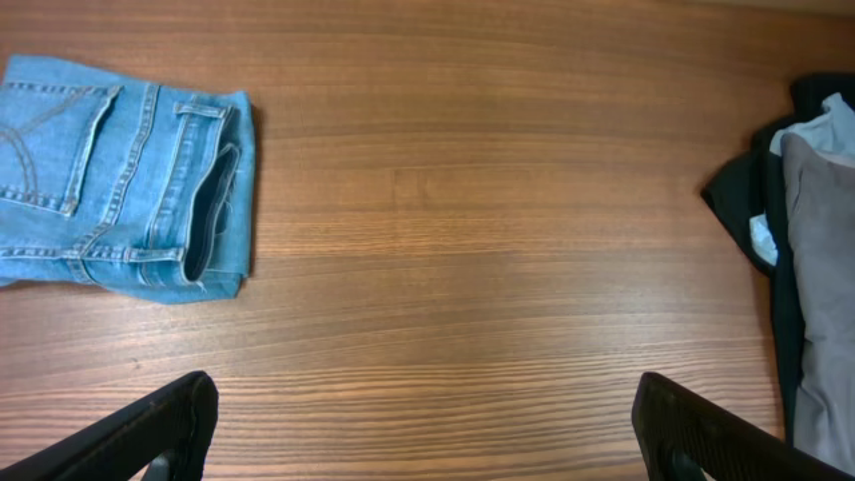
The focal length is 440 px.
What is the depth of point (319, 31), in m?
0.53
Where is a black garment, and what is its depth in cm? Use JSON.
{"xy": [743, 193], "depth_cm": 58.0}
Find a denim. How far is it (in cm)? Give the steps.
Position in the image: (128, 148)
Endpoints: (118, 292), (130, 78)
Span in pixels = sqrt((130 - 118)^2 + (292 - 78)^2) = 214 px
Physical span: about 21.7 cm
Depth = focal length * physical span / span in pixels = 440 * 21.7 / 214 = 44.6 cm
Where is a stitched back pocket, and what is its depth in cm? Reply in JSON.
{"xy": [51, 114], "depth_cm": 41.0}
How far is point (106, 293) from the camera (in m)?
0.42
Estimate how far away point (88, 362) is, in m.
0.41
